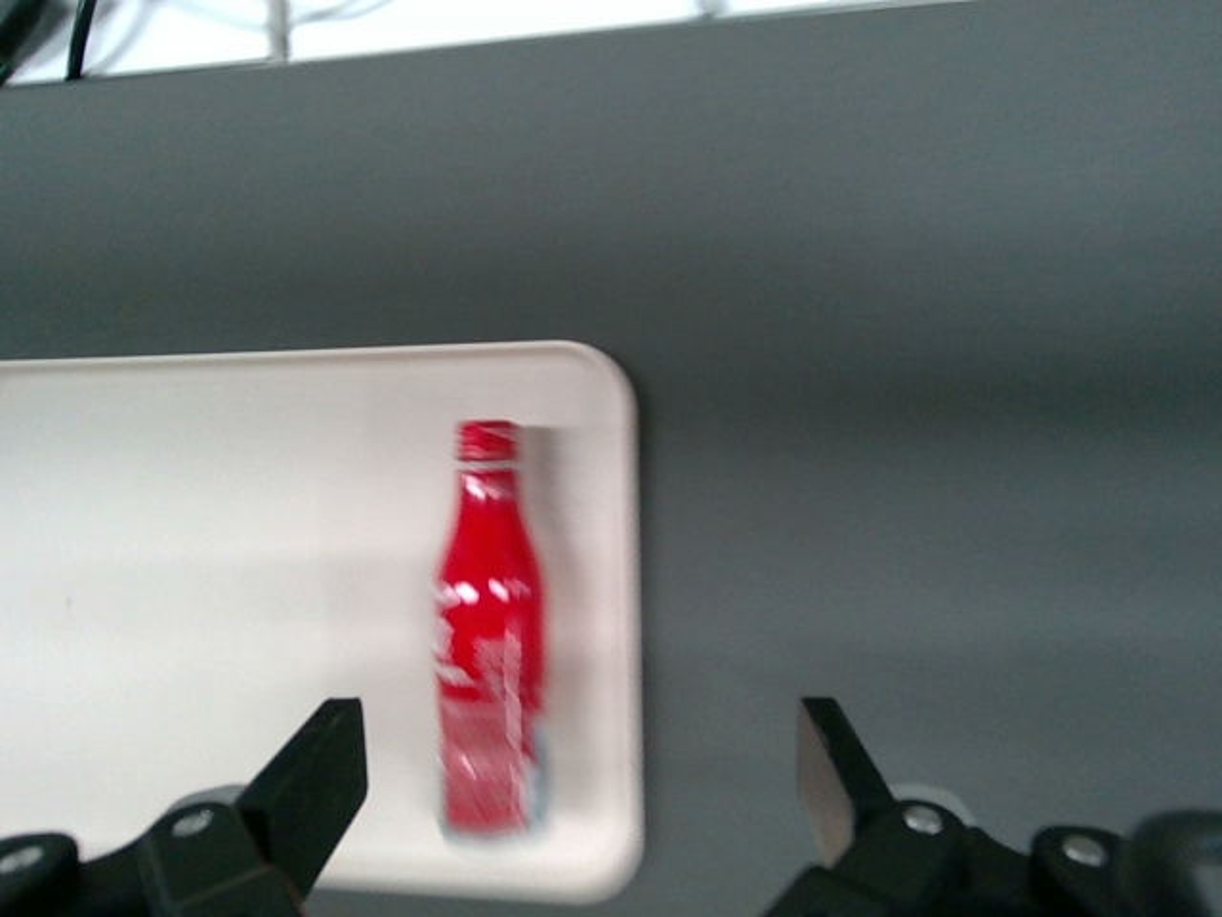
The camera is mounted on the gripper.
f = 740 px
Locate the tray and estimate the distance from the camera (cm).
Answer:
(x=212, y=572), 38.4cm
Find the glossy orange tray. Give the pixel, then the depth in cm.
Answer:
I can't tell, because I don't see any glossy orange tray.
